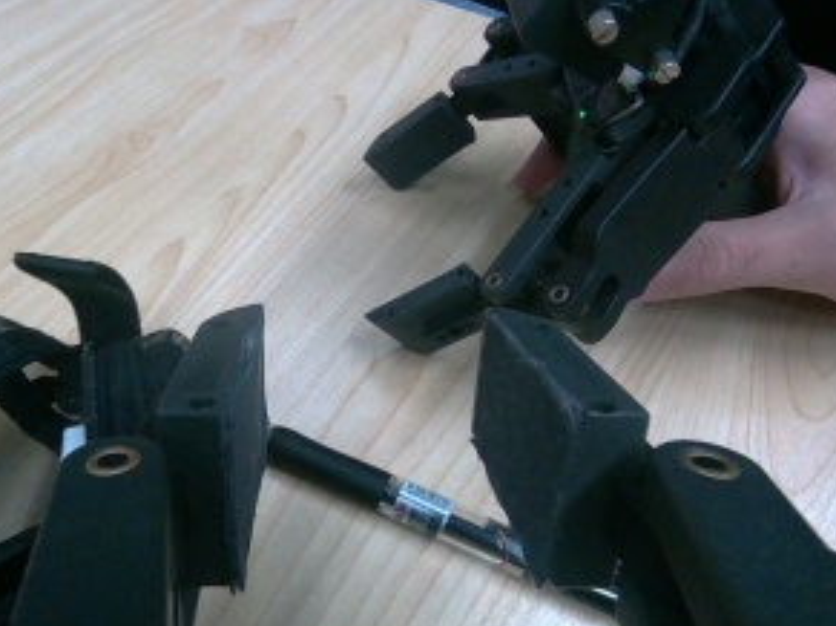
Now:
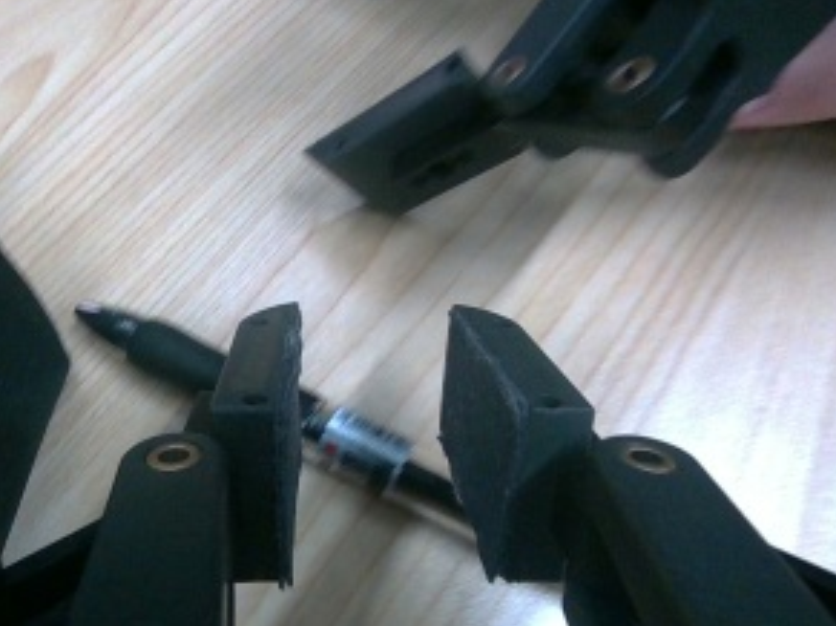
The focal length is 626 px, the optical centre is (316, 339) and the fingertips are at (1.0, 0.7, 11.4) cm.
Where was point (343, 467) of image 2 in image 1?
[410, 520]
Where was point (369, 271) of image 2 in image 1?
[414, 390]
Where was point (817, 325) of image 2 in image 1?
[715, 419]
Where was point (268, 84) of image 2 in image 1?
[334, 259]
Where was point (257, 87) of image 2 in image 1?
[327, 261]
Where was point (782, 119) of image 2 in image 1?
[666, 296]
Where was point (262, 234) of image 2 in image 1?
[340, 366]
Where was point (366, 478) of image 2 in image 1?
[425, 526]
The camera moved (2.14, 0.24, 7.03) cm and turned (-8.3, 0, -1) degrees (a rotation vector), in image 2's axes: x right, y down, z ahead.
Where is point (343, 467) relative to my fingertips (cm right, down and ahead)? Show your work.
In image 1: (410, 520)
Lens distortion: small
Without the rotation = (410, 520) rotated by (8.3, 0, 1) degrees = (405, 427)
Parallax in x = 405 - 343 = 62 px
Pixels from centre = 405 - 316 = 89 px
Depth = (focal length * move right - pixels from centre * move ahead) / parallax = (626 * 2.14 - 89 * 7.03) / 62 = (1339.64 - 625.67) / 62 = 713.97 / 62 = 11.5 cm
Right of the camera = (x - centre x) * depth / focal length = (343 - 316) * 11.5 / 626 = 0.5 cm
Down from the camera = (y - centre y) * depth / focal length = (467 - 339) * 11.5 / 626 = 2.4 cm
Offset = (right, down, depth) - fingertips = (0.5, 2.4, 11.5) - (1.0, 0.7, 11.4) = (-0.5, 1.7, 0.1) cm
Between the fingers? maybe
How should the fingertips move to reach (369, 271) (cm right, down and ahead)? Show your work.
In image 1: (414, 390)
Lens distortion: small
Without the rotation = (414, 390) rotated by (8.3, 0, 1) degrees = (414, 301)
Parallax in x = 414 - 369 = 45 px
Pixels from centre = 414 - 316 = 98 px
Depth = (focal length * move right - pixels from centre * move ahead) / parallax = (626 * 2.14 - 98 * 7.03) / 45 = (1339.64 - 688.94) / 45 = 650.7 / 45 = 14.5 cm
Right of the camera = (x - centre x) * depth / focal length = (369 - 316) * 14.5 / 626 = 1.2 cm
Down from the camera = (y - centre y) * depth / focal length = (271 - 339) * 14.5 / 626 = -1.6 cm
Offset = (right, down, depth) - fingertips = (1.2, -1.6, 14.5) - (1.0, 0.7, 11.4) = (0.2, -2.3, 3.1) cm
Between the fingers? no
